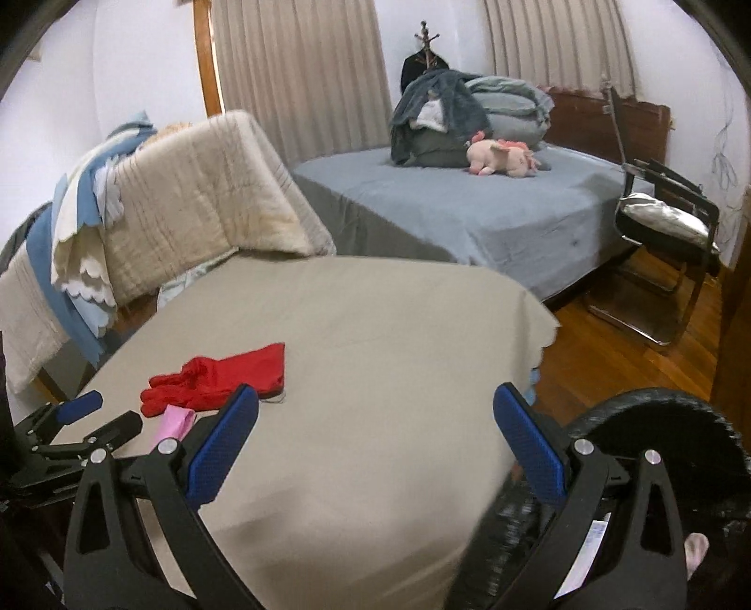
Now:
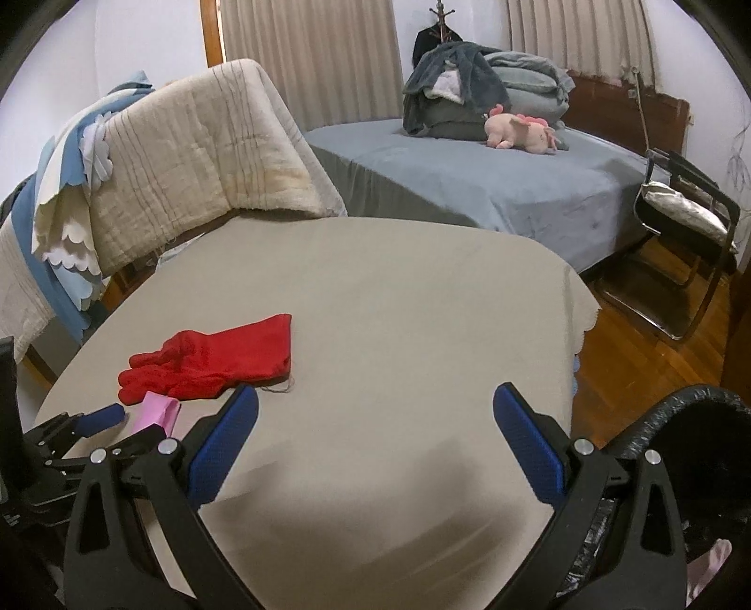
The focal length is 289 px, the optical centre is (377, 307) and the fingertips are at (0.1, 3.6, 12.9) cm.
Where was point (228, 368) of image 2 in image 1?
[233, 385]
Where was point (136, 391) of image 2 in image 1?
[157, 405]
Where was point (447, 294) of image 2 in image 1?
[411, 323]
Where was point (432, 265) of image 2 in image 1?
[401, 299]
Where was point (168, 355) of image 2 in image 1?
[186, 376]
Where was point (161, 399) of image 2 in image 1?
[180, 410]
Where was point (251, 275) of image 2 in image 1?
[250, 309]
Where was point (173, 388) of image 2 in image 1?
[190, 401]
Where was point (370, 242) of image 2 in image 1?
[350, 280]
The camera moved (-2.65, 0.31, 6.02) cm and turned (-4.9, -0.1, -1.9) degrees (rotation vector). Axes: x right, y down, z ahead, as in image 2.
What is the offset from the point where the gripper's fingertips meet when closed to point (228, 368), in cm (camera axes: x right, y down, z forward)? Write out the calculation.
Match in image 1: (233, 385)
Lens distortion: too large to triangulate
Depth by eye ≈ 20.8 cm
Right of the camera ≈ -12.1 cm
Down from the camera ≈ 4.9 cm
Offset = (right, down, depth) − fingertips = (-12.1, 4.9, 20.8) − (0.1, 3.6, 12.9) = (-12.2, 1.3, 7.9) cm
If I closed now, would that point be between the fingertips? no
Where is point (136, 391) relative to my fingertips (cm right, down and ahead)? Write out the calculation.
Match in image 1: (157, 405)
Lens distortion: too large to triangulate
Depth by eye ≈ 19.4 cm
Right of the camera ≈ -23.0 cm
Down from the camera ≈ 8.0 cm
Offset = (right, down, depth) − fingertips = (-23.0, 8.0, 19.4) − (0.1, 3.6, 12.9) = (-23.1, 4.4, 6.5) cm
If I closed now, would that point be between the fingertips? no
